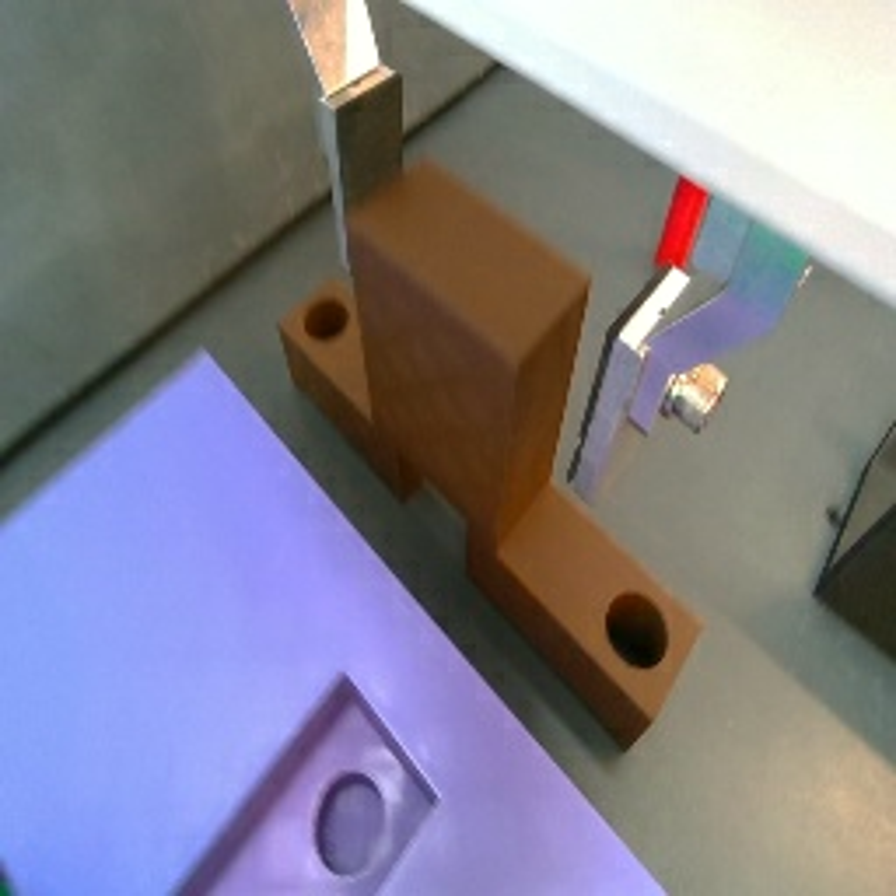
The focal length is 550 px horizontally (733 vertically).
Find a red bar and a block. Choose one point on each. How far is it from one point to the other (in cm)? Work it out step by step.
Red bar: at (687, 204), depth: about 25.7 cm
Block: at (470, 323), depth: about 13.0 cm
Difference in the image plane: about 12.8 cm
Depth difference = 25.7 - 13.0 = 12.7 cm
Total distance = sqrt(difference in the image plane^2 + depth difference^2) = sqrt(12.8^2 + 12.7^2) = 18.0 cm
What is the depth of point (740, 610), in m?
0.202
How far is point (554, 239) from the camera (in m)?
0.294
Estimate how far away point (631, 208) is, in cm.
30.5
